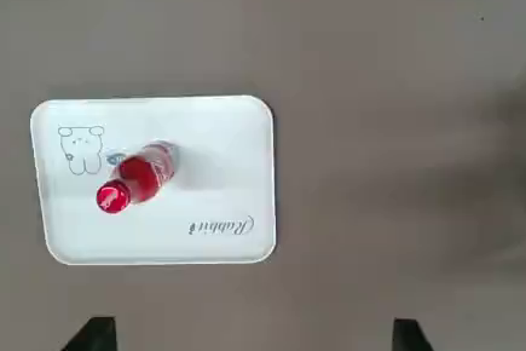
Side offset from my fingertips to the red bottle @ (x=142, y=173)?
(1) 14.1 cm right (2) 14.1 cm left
2
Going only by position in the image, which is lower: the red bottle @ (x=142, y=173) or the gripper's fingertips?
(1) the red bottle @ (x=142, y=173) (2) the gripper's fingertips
2
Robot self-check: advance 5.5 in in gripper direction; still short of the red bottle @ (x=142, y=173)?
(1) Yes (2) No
1
